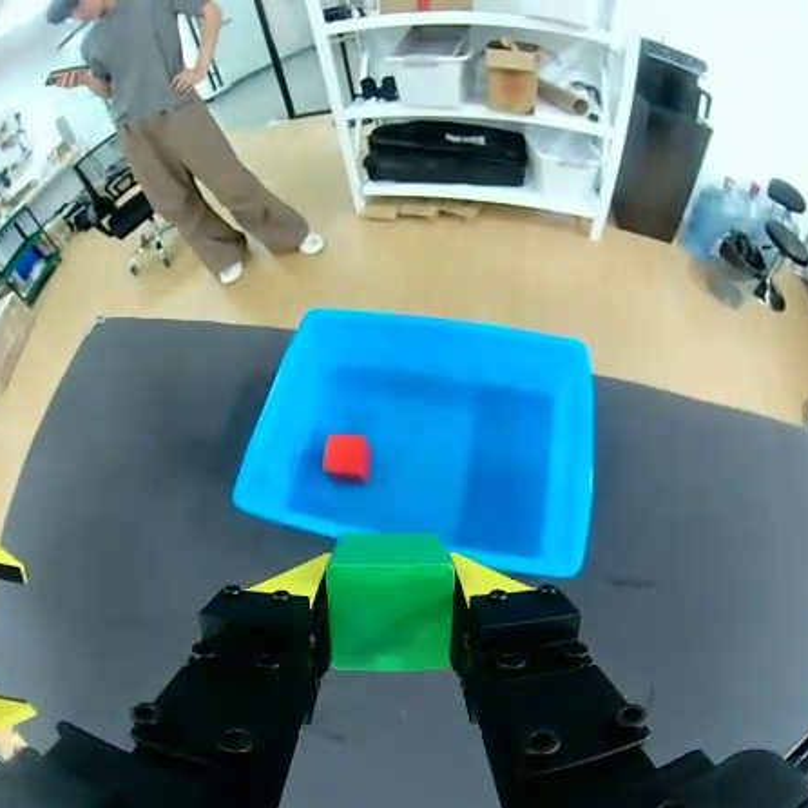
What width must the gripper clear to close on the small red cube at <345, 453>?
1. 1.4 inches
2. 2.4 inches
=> 1. 1.4 inches
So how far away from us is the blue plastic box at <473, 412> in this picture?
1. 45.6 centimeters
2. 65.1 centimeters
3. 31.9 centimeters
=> 3. 31.9 centimeters
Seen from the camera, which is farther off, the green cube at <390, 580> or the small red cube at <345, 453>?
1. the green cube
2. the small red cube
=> 2. the small red cube
